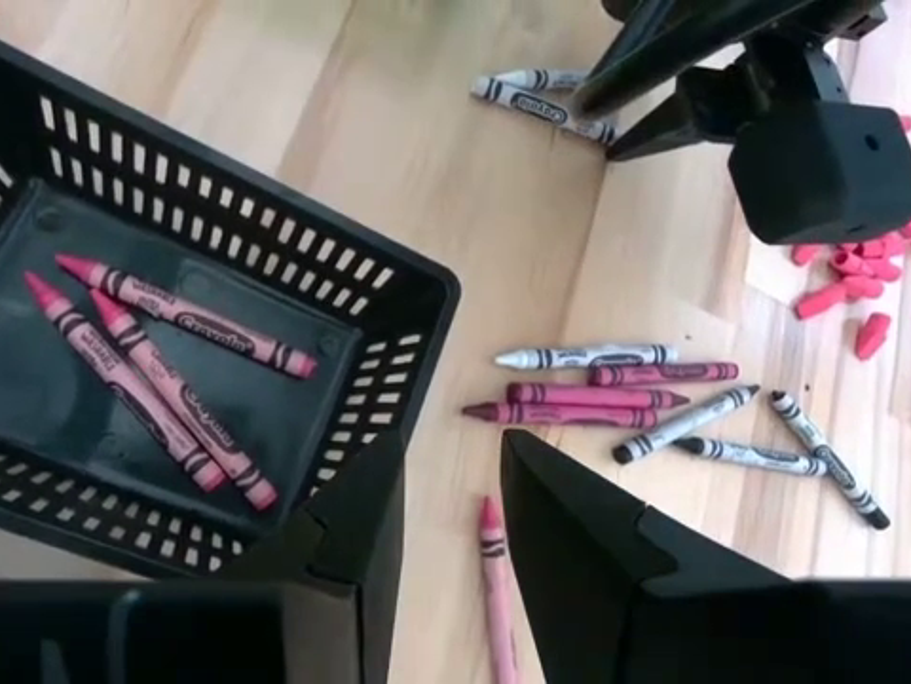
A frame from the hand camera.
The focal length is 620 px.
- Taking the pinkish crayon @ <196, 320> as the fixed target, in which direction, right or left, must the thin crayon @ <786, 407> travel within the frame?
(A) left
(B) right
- A
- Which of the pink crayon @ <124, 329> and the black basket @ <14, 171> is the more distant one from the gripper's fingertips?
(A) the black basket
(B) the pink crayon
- A
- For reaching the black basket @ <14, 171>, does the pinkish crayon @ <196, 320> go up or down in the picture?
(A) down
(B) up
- B
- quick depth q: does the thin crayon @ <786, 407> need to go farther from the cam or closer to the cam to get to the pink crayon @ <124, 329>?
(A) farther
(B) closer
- B
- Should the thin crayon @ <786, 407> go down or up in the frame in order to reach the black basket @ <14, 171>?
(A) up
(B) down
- A
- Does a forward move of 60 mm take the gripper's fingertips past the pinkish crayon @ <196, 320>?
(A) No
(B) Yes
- A
